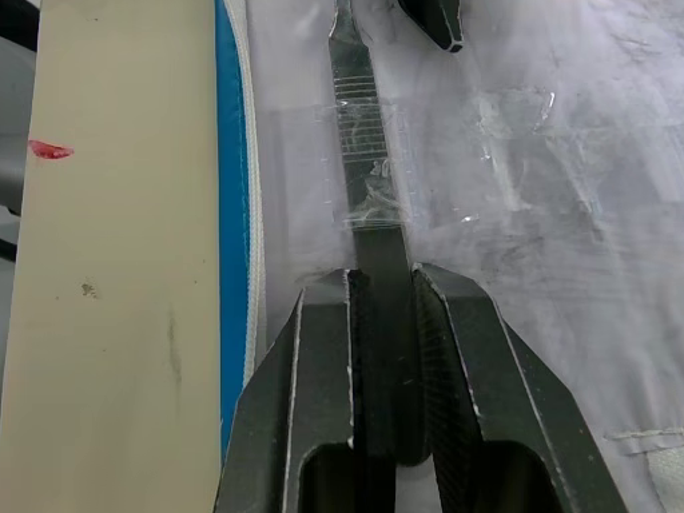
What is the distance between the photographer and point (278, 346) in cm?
7.3

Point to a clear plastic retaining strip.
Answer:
(365,209)

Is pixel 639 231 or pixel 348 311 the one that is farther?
pixel 639 231

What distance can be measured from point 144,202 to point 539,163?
8.4cm

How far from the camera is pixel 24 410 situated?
0.094m

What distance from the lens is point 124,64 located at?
4.83 inches

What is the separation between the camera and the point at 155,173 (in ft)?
0.370

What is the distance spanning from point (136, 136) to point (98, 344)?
0.046 m

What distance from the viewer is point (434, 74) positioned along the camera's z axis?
0.122 metres

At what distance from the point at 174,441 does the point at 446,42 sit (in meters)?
0.101

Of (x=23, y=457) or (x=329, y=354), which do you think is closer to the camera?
(x=329, y=354)

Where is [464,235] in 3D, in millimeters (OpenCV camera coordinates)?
(25, -4, 106)

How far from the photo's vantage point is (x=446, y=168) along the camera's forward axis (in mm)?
112

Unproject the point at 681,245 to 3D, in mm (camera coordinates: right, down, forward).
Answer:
(69, -2, 107)

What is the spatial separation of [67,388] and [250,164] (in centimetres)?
5.6

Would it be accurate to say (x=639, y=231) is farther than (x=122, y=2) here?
No

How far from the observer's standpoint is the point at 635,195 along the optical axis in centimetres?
11.1

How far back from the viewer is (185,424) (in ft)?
0.314
